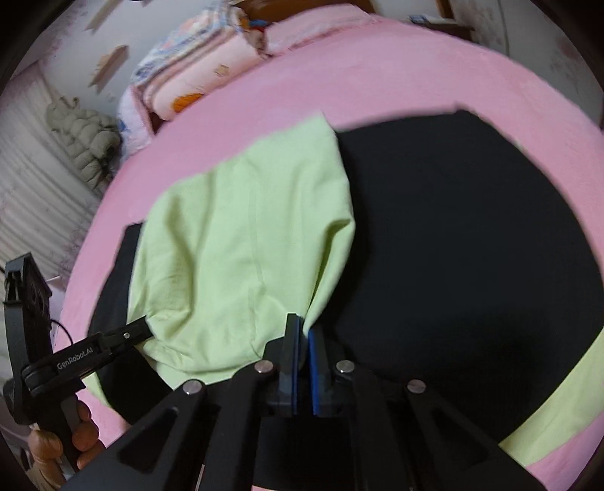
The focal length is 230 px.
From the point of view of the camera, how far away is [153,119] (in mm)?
887

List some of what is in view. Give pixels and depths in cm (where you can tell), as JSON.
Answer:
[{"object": "green strip", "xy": [559, 400]}, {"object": "black cloth", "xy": [472, 246], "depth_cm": 10.3}, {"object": "padded coat", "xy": [83, 140]}]

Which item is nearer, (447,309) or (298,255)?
(447,309)

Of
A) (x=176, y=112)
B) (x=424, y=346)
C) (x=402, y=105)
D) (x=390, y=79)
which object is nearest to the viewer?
(x=424, y=346)

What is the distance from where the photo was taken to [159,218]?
0.639 feet

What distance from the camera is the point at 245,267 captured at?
15.1 centimetres

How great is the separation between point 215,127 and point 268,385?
0.57m

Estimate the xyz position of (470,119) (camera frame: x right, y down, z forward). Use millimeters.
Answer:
(153, -129, 139)

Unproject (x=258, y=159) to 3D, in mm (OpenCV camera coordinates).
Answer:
(-41, -92, 197)

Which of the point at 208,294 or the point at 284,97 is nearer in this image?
the point at 208,294

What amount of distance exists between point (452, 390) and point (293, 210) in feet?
0.45

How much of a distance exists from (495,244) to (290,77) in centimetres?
59.5

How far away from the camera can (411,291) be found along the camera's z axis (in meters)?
0.11

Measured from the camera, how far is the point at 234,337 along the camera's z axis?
0.418 feet

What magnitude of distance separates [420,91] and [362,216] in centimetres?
25.2

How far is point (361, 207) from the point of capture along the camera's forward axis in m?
0.15

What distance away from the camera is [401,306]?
0.11 metres

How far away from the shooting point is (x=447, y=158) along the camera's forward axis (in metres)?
0.13
